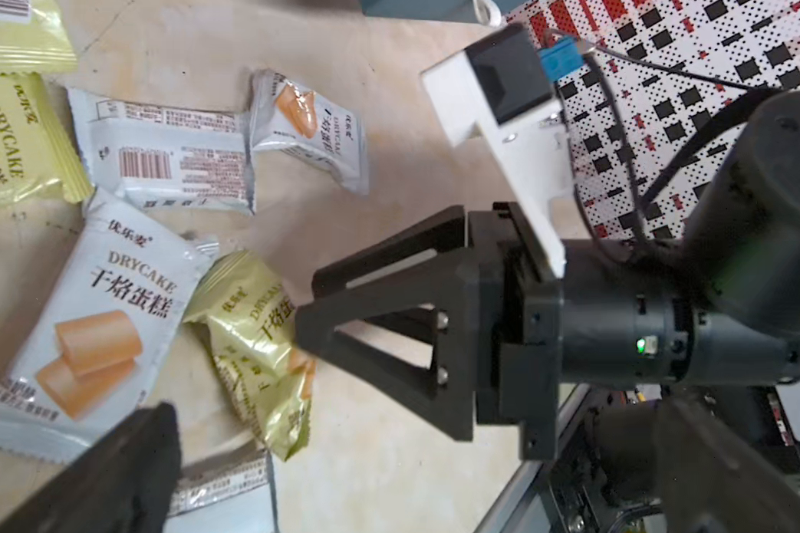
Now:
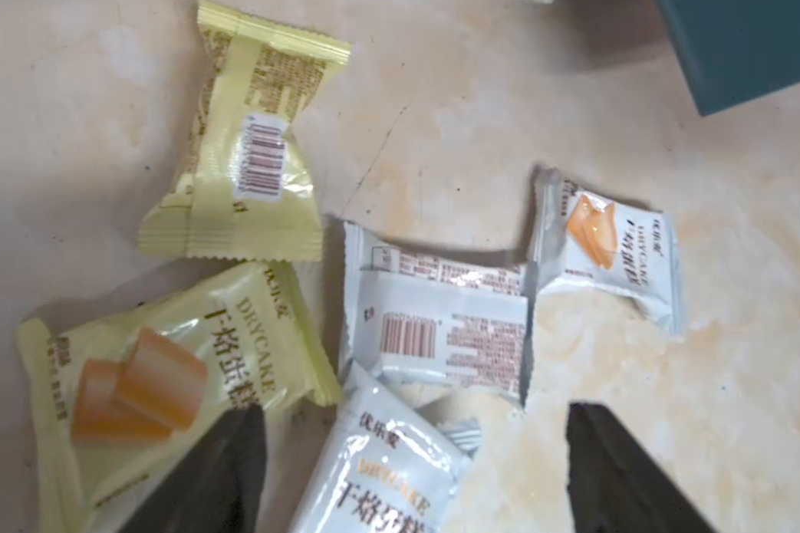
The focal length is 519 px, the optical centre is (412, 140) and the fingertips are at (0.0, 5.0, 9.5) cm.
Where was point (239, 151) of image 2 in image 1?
out of view
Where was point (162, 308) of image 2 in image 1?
out of view
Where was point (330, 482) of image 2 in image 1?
[84, 269]
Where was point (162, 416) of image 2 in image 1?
out of view
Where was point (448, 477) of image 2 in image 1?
[191, 266]
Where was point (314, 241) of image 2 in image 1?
[54, 65]
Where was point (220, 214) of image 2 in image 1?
out of view
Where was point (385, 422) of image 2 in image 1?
[132, 228]
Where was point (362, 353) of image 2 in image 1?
[103, 181]
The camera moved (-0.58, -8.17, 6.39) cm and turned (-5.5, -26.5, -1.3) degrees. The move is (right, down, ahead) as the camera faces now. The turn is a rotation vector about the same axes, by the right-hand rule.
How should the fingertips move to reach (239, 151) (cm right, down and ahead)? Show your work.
Match in image 1: out of view, so can't triangulate
Depth by eye ~ 15.8 cm
Right of the camera = (x - centre x) * depth / focal length = (239 - 412) * 15.8 / 519 = -5.3 cm
Down from the camera = (y - centre y) * depth / focal length = (151 - 140) * 15.8 / 519 = 0.3 cm
Offset = (right, down, depth) - fingertips = (-5.3, 0.3, 15.8) - (0.0, 5.0, 9.5) = (-5.3, -4.7, 6.3) cm
Is that point where the fingertips would close? no
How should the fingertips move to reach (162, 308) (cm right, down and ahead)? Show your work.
Match in image 1: out of view, so can't triangulate
Depth by eye ~ 15.0 cm
Right of the camera ~ -7.2 cm
Down from the camera ~ 4.6 cm
Offset = (right, down, depth) - fingertips = (-7.2, 4.6, 15.0) - (0.0, 5.0, 9.5) = (-7.2, -0.4, 5.5) cm
Is that point where the fingertips would close? no
